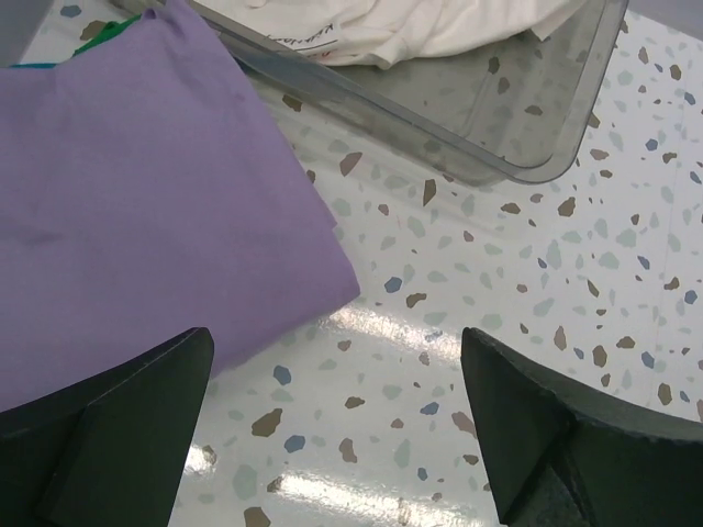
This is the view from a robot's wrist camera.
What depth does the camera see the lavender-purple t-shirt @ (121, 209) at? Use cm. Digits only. 25.5
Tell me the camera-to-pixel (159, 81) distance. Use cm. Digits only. 26.8
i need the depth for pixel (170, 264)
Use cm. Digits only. 26.0
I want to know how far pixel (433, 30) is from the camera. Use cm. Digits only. 38.1
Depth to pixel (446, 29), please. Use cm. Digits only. 38.8
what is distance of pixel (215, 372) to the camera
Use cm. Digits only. 26.1
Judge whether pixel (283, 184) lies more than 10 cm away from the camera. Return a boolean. true
